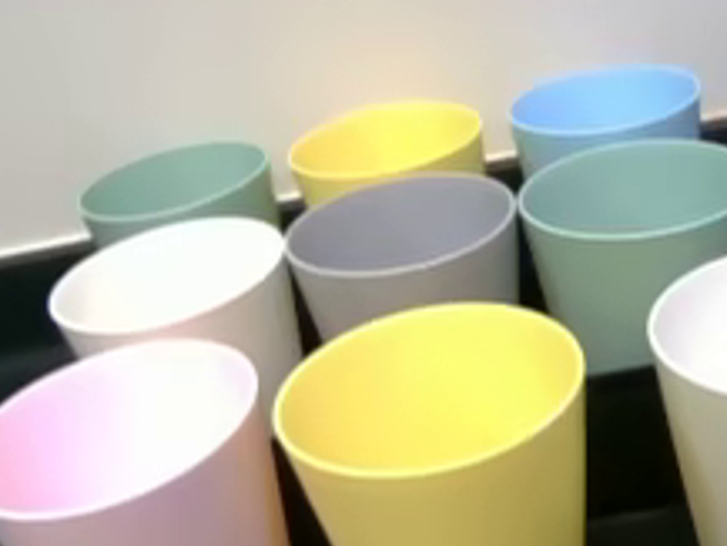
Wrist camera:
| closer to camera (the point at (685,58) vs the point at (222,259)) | point at (222,259) |
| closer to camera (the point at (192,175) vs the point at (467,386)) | point at (467,386) |
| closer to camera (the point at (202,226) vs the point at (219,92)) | point at (202,226) |
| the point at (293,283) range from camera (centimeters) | 37.3 |
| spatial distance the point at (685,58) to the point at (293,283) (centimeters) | 20.9 |
